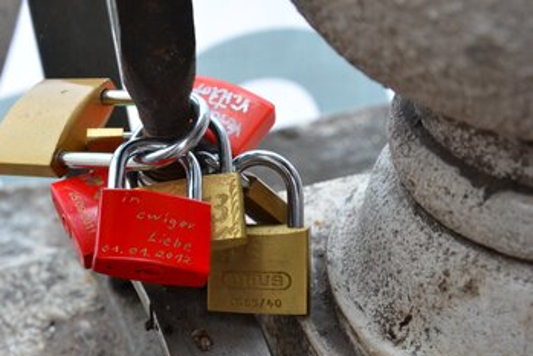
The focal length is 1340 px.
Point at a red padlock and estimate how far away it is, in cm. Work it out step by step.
Pixel: (153, 228)
Edge pixels: (110, 164), (194, 286)
Span in the image = √((194 − 110)² + (286 − 164)²) = 148 px
Actual span ≈ 5.4 cm
Depth = focal length × actual span ÷ span in the image = 1340 × 5.4 ÷ 148 = 48.9 cm
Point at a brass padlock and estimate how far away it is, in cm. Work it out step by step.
Pixel: (266, 255)
Edge pixels: (254, 312), (287, 161)
Span in the image = √((287 − 254)² + (312 − 161)²) = 155 px
Actual span ≈ 6.1 cm
Depth = focal length × actual span ÷ span in the image = 1340 × 6.1 ÷ 155 = 52.7 cm
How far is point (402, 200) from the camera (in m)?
0.50
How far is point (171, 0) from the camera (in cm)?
47.0
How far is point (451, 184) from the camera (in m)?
0.46
